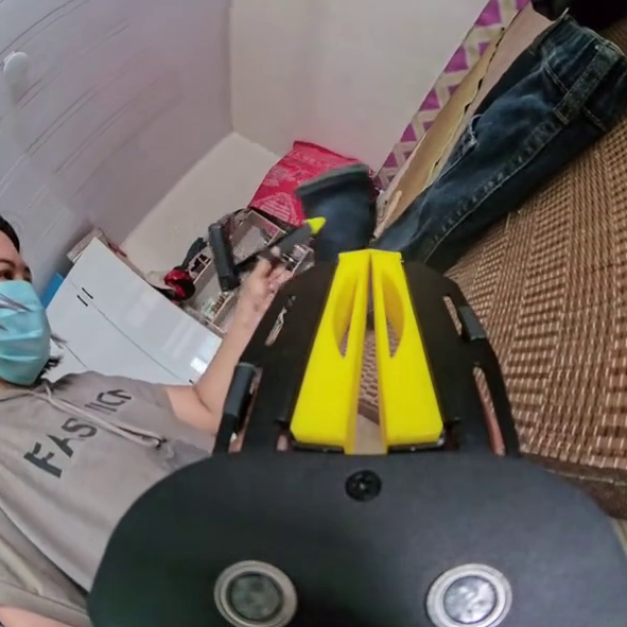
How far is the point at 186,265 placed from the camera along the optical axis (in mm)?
2723

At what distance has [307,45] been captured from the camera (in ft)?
5.473

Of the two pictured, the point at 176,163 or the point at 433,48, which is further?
the point at 176,163

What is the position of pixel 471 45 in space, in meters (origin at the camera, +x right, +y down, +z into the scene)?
(0.829, -1.472, 1.073)

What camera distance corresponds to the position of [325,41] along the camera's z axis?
157.9 centimetres

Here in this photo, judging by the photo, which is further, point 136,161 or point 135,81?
point 136,161

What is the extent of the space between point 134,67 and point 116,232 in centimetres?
159.0

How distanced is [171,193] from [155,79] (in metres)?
1.348

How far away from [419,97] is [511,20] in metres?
0.846

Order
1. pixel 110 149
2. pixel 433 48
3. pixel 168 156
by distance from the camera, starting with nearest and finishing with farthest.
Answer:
pixel 433 48 → pixel 110 149 → pixel 168 156

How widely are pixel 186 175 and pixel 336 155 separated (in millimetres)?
1695

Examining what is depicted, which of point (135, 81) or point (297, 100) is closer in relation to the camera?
point (135, 81)

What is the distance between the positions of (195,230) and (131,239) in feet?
2.401

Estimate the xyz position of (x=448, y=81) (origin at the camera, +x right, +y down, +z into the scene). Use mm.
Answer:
(793, -1420, 1367)

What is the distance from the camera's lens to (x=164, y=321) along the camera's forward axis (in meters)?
2.221

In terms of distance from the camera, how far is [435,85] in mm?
1451

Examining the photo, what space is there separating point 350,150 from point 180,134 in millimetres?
1678

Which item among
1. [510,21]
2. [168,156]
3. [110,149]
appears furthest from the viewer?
[168,156]

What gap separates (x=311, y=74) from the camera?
191.1 centimetres

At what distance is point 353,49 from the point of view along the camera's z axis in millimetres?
1526

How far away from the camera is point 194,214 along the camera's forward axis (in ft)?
9.667

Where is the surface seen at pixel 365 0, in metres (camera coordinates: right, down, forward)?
(0.216, -1.853, 1.157)

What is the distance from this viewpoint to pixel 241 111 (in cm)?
275.5
